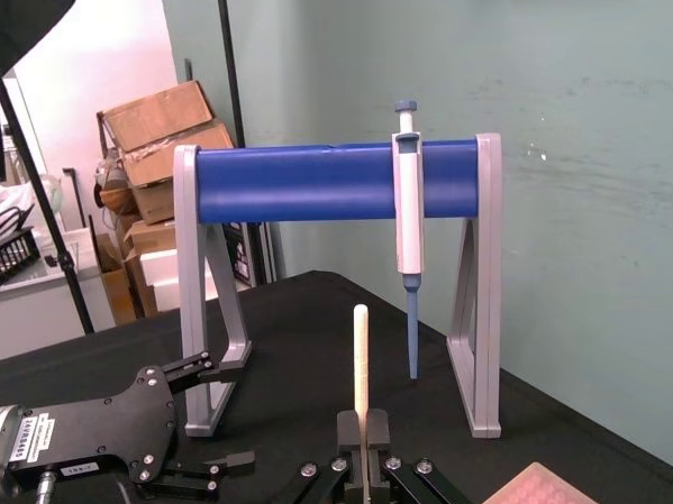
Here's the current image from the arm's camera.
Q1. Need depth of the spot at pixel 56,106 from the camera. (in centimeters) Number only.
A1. 209.0

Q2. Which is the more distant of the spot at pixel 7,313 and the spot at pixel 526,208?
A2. spot at pixel 7,313

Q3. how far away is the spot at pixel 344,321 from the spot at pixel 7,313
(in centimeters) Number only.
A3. 84.7

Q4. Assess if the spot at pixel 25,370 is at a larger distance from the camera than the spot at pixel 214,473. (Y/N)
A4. Y

